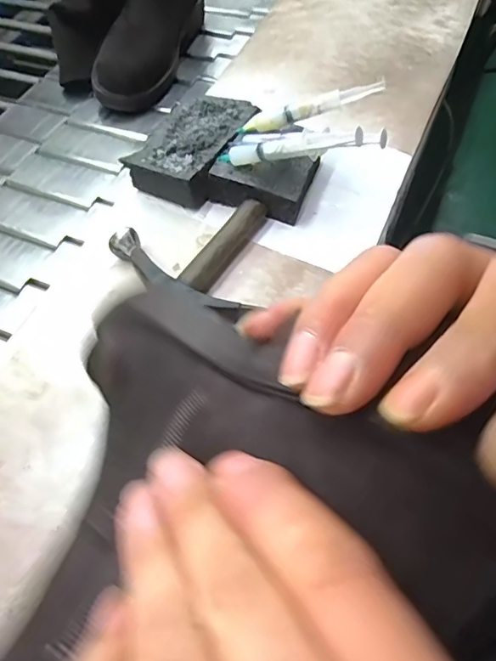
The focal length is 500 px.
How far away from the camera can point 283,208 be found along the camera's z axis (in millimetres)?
454

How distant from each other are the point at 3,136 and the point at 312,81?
40.6 cm

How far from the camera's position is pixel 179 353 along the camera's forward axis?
22.5 cm

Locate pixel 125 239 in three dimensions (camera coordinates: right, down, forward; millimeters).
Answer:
(-105, -78, 433)

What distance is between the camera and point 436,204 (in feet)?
4.714

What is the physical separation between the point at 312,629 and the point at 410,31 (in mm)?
705

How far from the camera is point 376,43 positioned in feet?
2.027

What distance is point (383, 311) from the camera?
0.132 metres

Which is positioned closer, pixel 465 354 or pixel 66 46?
pixel 465 354

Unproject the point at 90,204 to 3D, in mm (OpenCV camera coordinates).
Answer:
(-181, -145, 578)

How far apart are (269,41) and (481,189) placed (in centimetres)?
121.0

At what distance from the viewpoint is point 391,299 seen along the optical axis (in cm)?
13.3

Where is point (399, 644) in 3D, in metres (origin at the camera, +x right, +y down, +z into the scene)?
(0.029, 0.061, 0.098)

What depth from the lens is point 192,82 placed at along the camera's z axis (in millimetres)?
697

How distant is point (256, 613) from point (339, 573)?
0.020 metres

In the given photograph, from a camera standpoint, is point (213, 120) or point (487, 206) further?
point (487, 206)

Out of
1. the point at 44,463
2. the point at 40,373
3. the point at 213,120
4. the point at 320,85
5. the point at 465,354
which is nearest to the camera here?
the point at 465,354

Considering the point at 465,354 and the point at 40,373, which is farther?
the point at 40,373

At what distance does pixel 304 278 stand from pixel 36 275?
0.285 metres

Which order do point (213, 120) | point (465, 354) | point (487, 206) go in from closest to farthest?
point (465, 354), point (213, 120), point (487, 206)

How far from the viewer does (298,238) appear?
1.493 feet

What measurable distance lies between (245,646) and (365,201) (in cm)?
43.2

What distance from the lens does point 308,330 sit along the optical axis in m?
0.147
